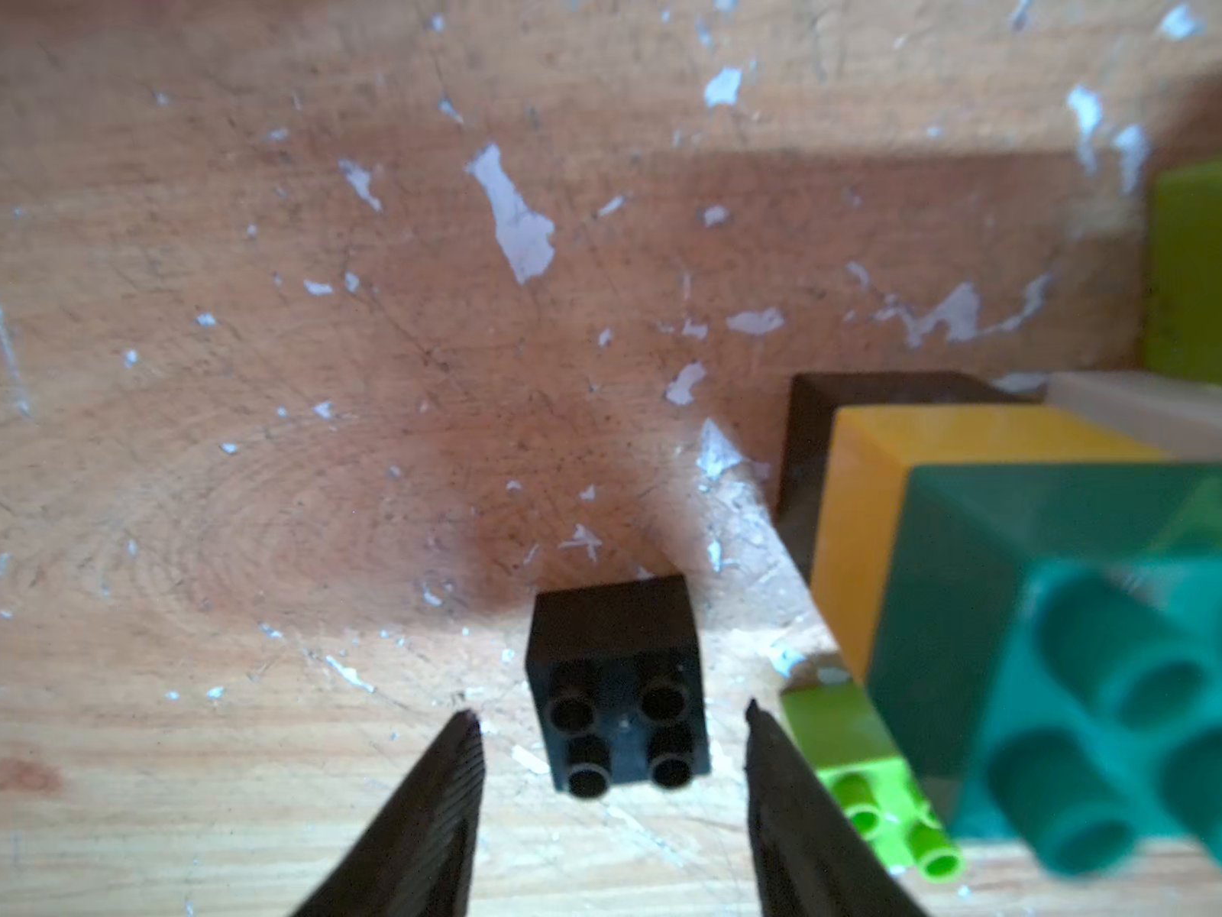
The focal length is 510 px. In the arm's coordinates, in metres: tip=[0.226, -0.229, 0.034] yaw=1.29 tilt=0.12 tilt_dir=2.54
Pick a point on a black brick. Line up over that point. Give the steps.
Black brick: pixel (618, 682)
Spot straight below the gripper: (605, 735)
Offset right in the picture ≈ 0.002 m
Offset up in the picture ≈ 0.011 m
Picture right, in the arm's axes = (cos(yaw), sin(yaw)) = (cos(1.29), sin(1.29)) = (0.277, 0.961)
Picture up, in the arm's axes = (-sin(yaw), cos(yaw)) = (-0.961, 0.277)
Move = offset right × picture right + offset up × picture up = 0.002 × (0.277, 0.961) + 0.011 × (-0.961, 0.277) = (-0.010, 0.005) m
Goal = tip + move = (0.226, -0.229) + (-0.010, 0.005) = (0.216, -0.224) m
Length of the move = √((-0.010)² + 0.005²) = 0.011 m
Lined up to begin with (within 0.02 m)? 0.011 < 0.02, so yes
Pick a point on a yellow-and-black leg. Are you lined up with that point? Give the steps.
Yellow-and-black leg: pixel (887, 491)
Spot straight below the gripper: (605, 735)
Offset right in the picture ≈ 0.034 m
Offset up in the picture ≈ 0.053 m
Picture right, in the arm's axes = (cos(yaw), sin(yaw)) = (cos(1.29), sin(1.29)) = (0.277, 0.961)
Picture up, in the arm's axes = (-sin(yaw), cos(yaw)) = (-0.961, 0.277)
Move = offset right × picture right + offset up × picture up = 0.034 × (0.277, 0.961) + 0.053 × (-0.961, 0.277) = (-0.042, 0.047) m
Goal = tip + move = (0.226, -0.229) + (-0.042, 0.047) = (0.184, -0.182) m
Length of the move = √((-0.042)² + 0.047²) = 0.063 m
Lined up (within 0.02 m)? 0.063 ≥ 0.02, so no
